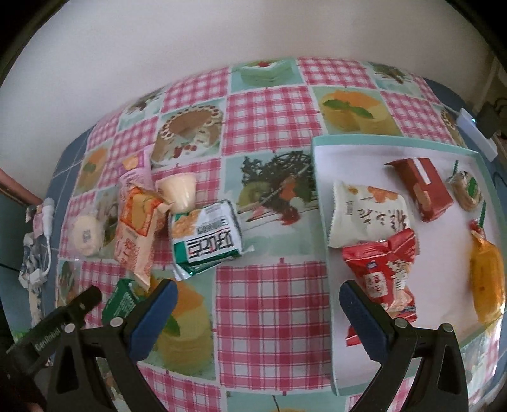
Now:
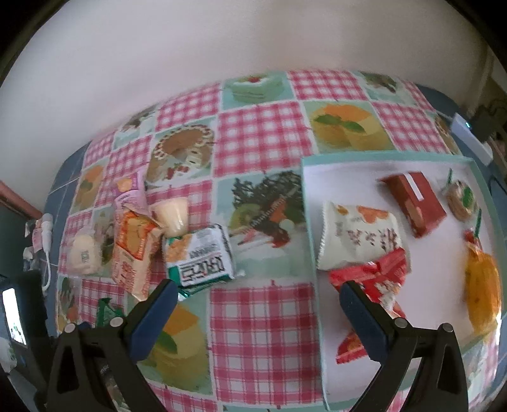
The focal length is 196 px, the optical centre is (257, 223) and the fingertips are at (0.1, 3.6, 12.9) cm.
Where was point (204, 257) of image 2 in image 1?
[212, 232]
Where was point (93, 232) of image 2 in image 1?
[96, 211]
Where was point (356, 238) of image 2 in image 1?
[367, 217]
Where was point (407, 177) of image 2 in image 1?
[416, 162]
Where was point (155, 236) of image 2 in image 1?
[161, 213]
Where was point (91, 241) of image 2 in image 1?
[93, 221]
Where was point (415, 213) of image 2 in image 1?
[423, 197]
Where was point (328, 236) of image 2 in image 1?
[338, 214]
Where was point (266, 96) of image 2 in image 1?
[275, 79]
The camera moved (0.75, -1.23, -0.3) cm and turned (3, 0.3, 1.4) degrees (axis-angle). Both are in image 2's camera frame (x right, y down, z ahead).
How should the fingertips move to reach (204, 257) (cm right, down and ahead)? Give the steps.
In image 1: (212, 232)
Lens distortion: small
Corrected for the turn = (212, 232) rotated by (-3, -0.3, -1.4) degrees = (211, 243)
Parallax in y = 243 - 257 = -14 px
Pixels from centre = 243 - 223 = 20 px
Depth = (focal length · move down - pixels from centre · move ahead) / parallax = (196 · (-1.23) - 20 · (-0.3)) / (-14) = (-241.08 - (-6)) / (-14) = -235.08 / (-14) = 16.8 cm
Right of the camera ≈ -4.7 cm
Down from the camera ≈ 3.0 cm
Offset = (right, down, depth) - fingertips = (-4.7, 3.0, 16.8) - (0.1, 3.6, 12.9) = (-4.8, -0.6, 3.9) cm
Between the fingers? no
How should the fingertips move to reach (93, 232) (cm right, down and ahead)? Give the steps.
In image 1: (96, 211)
Lens distortion: too large to triangulate
Depth ≈ 20.4 cm
Right of the camera ≈ -23.2 cm
Down from the camera ≈ 1.2 cm
Offset = (right, down, depth) - fingertips = (-23.2, 1.2, 20.4) - (0.1, 3.6, 12.9) = (-23.3, -2.4, 7.5) cm
Between the fingers? no
